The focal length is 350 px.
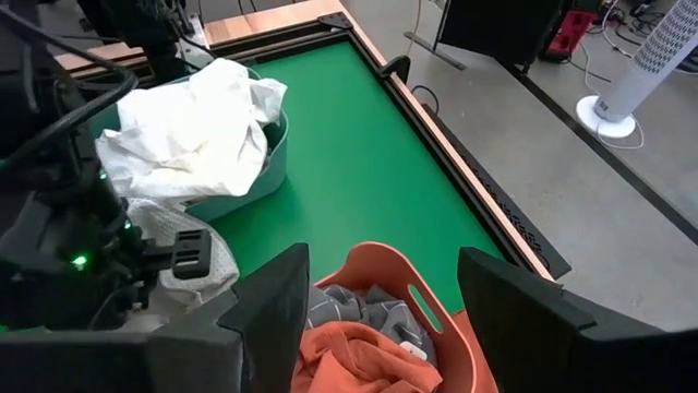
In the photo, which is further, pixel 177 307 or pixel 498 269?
pixel 177 307

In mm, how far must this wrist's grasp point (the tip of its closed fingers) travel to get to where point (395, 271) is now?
303

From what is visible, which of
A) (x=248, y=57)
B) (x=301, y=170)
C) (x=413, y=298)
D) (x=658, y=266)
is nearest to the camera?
(x=413, y=298)

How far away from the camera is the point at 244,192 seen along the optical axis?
465 millimetres

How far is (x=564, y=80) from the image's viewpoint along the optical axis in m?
2.149

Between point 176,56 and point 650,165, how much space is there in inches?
84.17

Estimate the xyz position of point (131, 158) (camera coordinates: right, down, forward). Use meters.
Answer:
(-0.277, -0.050, 0.436)

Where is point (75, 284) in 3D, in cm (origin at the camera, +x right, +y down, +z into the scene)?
(-19.1, 5.8, 24.0)

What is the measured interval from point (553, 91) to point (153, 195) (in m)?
2.275

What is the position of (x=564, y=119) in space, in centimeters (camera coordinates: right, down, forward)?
(115.1, -43.9, 193.5)

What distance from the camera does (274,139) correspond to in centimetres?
53.4

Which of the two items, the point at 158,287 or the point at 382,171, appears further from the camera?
the point at 382,171

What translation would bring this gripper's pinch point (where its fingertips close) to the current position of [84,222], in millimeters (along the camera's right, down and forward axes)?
(-206, -2, 144)

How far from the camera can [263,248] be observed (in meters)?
0.517

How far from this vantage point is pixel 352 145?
0.627 metres

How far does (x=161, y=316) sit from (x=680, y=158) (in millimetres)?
2373

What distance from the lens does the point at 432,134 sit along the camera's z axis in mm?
634

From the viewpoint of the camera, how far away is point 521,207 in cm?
160.3

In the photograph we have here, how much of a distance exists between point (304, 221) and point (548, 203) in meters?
1.438

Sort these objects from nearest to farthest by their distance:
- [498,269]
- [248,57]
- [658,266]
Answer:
[498,269] → [248,57] → [658,266]

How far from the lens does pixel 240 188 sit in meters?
0.464

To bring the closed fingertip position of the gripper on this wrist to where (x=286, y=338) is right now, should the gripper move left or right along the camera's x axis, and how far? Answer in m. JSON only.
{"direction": "left", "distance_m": 0.026}

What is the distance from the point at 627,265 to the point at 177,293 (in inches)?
66.77

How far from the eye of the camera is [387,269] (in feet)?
1.344

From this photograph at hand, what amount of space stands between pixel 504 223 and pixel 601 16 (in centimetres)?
286.2

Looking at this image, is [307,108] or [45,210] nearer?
[45,210]

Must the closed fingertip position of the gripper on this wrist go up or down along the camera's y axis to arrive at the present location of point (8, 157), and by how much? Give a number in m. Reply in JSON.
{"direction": "up", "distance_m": 0.045}
